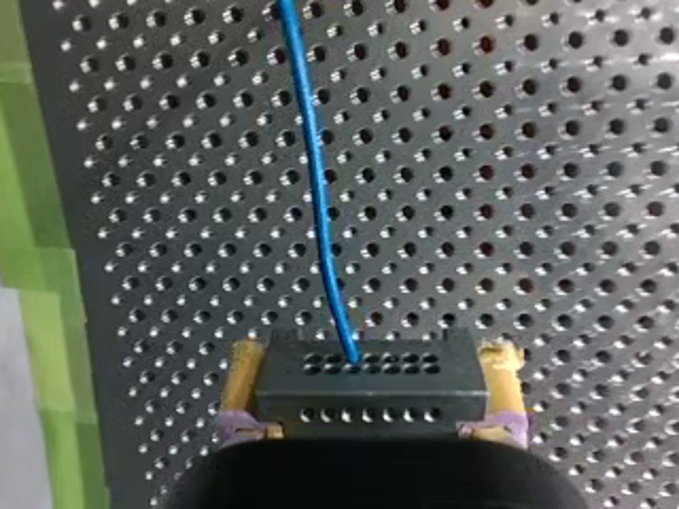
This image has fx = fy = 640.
Distance of point <162, 327> from camera < 0.3 m? Answer: No.
What depth does the camera see the perforated worktop @ <601, 213> at, in m? Use a full sentence. Answer: The camera depth at the perforated worktop @ <601, 213> is 0.313 m.
Find the distance between the black connector @ <370, 399> and the camera. Give it in m. Use a full sentence. Answer: The z-distance from the camera to the black connector @ <370, 399> is 0.115 m.
Please give distance of point <408, 446> from the perforated worktop @ <601, 213>. Give it in m. Use a full sentence. Answer: Point <408, 446> and the perforated worktop @ <601, 213> are 0.268 m apart.
Could you estimate how far point <599, 476> is from the camera, in m? Use a full sentence. Answer: The camera is separated from point <599, 476> by 0.354 m.
How far away from the viewer does point <283, 134> sit, in m? Use a full sentence. Answer: Seen from the camera, point <283, 134> lies at a depth of 0.333 m.
depth of point <408, 446>
Give it in m. Use a full sentence. Answer: From where the picture was taken, point <408, 446> is about 0.078 m away.
Range to point <247, 151>, in m? Use a full sentence. Answer: Along the camera's viewing axis, point <247, 151> is 0.337 m out.
